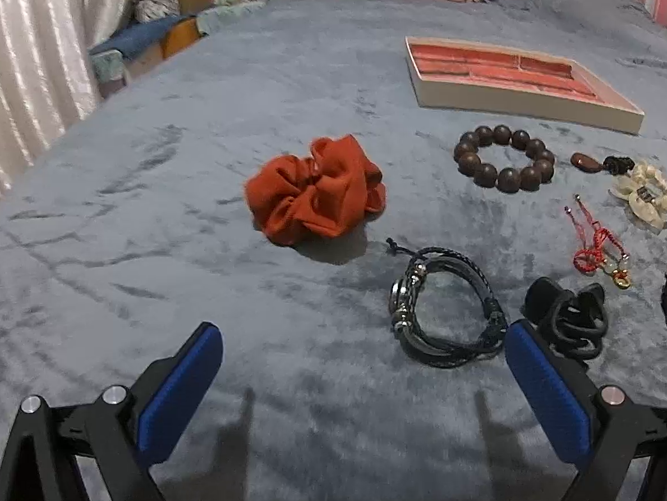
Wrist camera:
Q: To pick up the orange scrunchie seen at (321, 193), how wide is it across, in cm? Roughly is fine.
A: 8
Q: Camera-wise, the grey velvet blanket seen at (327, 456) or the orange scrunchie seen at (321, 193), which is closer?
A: grey velvet blanket
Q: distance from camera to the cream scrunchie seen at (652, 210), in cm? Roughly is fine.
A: 22
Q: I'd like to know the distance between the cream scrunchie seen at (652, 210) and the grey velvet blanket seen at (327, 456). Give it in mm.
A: 300
